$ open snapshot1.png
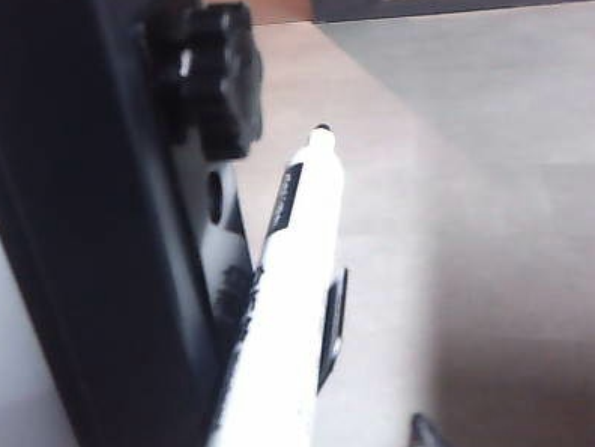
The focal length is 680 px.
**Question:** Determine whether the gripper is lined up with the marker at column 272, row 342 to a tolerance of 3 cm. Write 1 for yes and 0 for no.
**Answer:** 1

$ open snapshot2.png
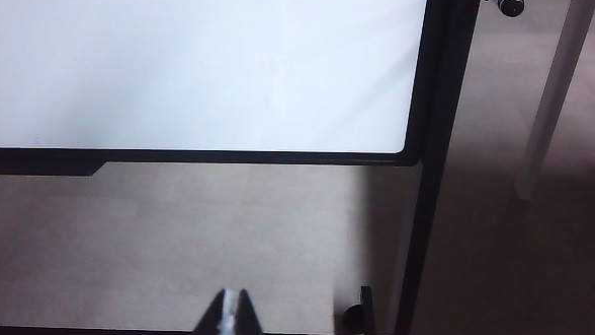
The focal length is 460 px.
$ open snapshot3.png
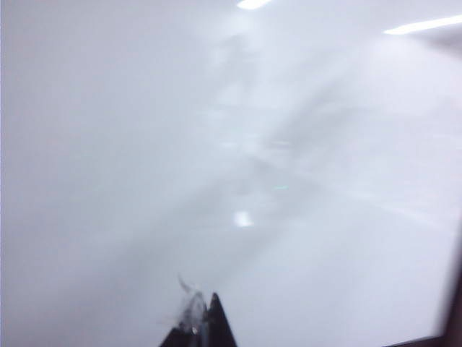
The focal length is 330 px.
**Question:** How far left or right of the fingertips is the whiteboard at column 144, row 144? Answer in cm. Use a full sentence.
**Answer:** Laterally, the whiteboard at column 144, row 144 lies away from the gripper tips by 11.6 cm to the left.

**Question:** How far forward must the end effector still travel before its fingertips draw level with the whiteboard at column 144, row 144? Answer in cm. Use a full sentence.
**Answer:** The forward offset of the whiteboard at column 144, row 144 from the gripper's fingertips along the approach axis is 33.2 cm.

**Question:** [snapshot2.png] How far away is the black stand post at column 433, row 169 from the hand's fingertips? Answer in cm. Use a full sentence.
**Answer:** The black stand post at column 433, row 169 lies roughly 39.0 cm from the fingertips.

